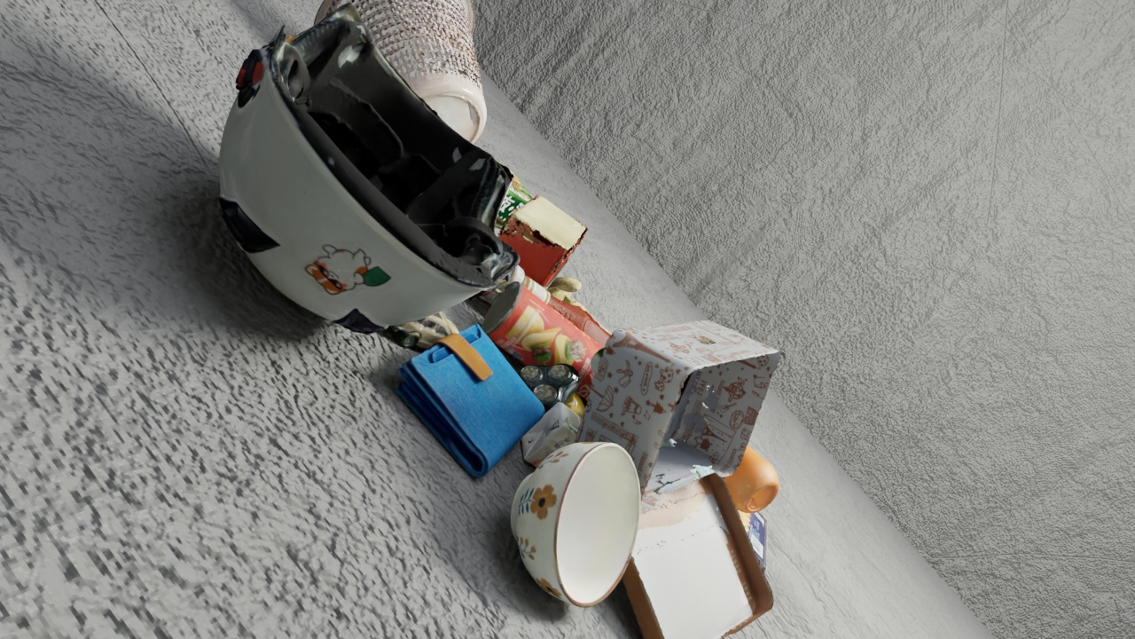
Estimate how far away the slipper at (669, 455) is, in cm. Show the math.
Edge pixels: (604, 349), (654, 507)
Real size across the view ≈ 17.2 cm
Size in the image = √((654 − 604)² + (507 − 349)²) = 166 px
Focal length ≈ 810 px
Distance = focal length × real size / size in the image = 810 × 17.2 / 166 = 83.9 cm
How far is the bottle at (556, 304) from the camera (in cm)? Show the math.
Edge pixels: (513, 271), (608, 338)
Real size across the view ≈ 13.5 cm
Size in the image = √((608 − 513)² + (338 − 271)²) = 116 px
Distance = focal length × real size / size in the image = 810 × 13.5 / 116 = 94.3 cm
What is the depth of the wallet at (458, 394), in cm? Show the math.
Edge pixels: (411, 357), (497, 463)
Real size across the view ≈ 11.1 cm
Size in the image = √((497 − 411)² + (463 − 357)²) = 136 px
Distance = focal length × real size / size in the image = 810 × 11.1 / 136 = 66.1 cm
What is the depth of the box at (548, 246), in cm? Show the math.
Edge pixels: (569, 215), (526, 276)
Real size across the view ≈ 9.2 cm
Size in the image = √((569 − 526)² + (276 − 215)²) = 75 px
Distance = focal length × real size / size in the image = 810 × 9.2 / 75 = 99.4 cm
